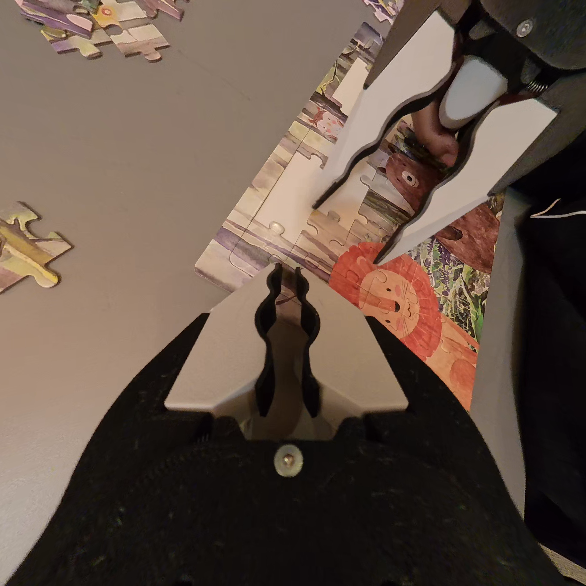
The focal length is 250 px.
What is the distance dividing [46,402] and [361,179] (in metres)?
0.232

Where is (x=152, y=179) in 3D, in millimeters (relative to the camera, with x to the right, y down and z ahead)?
(-81, -65, 141)

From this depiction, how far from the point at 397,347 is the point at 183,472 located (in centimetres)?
6.8

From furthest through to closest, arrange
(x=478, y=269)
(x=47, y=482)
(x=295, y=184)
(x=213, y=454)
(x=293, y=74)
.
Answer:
(x=478, y=269) > (x=293, y=74) > (x=295, y=184) > (x=47, y=482) > (x=213, y=454)

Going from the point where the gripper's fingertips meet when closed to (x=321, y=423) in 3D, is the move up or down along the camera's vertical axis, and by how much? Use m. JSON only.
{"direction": "down", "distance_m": 0.091}

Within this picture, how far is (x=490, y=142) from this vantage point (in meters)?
0.120

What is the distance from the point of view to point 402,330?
178 mm

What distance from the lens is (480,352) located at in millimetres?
201

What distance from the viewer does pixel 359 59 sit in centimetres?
22.7

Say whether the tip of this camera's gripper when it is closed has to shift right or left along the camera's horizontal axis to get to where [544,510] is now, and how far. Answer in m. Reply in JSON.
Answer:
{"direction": "right", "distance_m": 0.190}

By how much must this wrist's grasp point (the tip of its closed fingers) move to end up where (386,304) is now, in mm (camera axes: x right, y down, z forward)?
(68, 23, 26)

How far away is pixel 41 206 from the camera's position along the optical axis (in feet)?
0.396

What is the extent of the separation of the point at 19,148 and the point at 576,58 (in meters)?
0.258

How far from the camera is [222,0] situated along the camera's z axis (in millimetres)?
187

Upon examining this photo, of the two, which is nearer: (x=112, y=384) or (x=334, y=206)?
(x=112, y=384)

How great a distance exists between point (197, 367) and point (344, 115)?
0.226 metres

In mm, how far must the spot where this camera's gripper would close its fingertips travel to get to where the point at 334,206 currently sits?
66

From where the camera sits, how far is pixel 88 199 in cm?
12.8

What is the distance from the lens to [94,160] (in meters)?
0.133

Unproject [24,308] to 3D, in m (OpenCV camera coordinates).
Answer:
(-0.120, 0.007, 0.110)

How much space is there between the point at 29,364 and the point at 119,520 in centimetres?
10.7

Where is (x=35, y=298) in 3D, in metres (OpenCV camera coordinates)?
(-0.117, 0.003, 0.112)

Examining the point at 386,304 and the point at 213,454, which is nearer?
the point at 213,454

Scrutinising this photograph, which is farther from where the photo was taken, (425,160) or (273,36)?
(425,160)

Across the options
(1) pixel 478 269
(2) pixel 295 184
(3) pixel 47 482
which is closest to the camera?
(3) pixel 47 482

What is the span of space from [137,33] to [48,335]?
0.625 ft

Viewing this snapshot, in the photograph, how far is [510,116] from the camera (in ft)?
0.380
